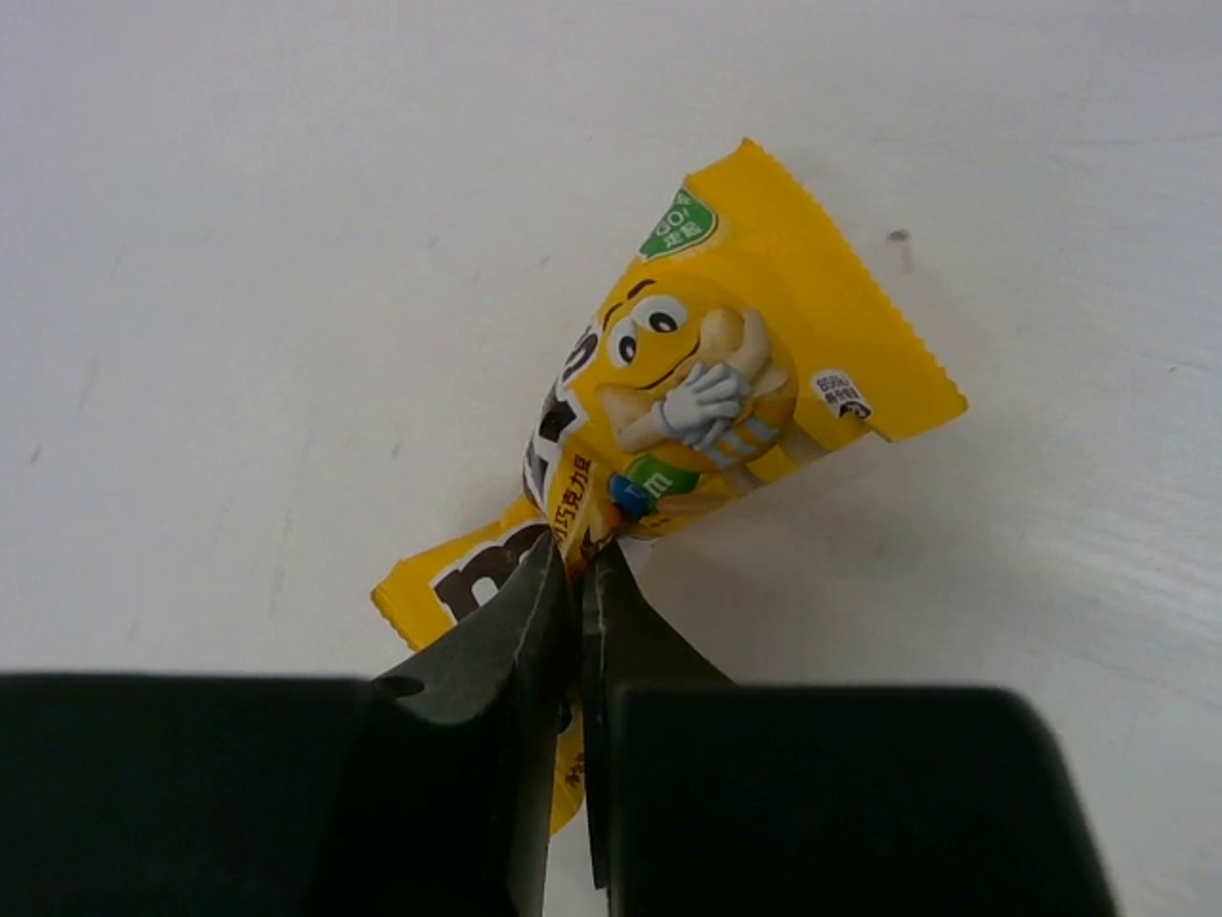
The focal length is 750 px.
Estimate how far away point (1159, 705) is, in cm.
14.0
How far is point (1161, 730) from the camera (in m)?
0.14
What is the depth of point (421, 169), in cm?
21.9
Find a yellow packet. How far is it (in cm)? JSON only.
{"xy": [745, 352], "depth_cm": 12.3}
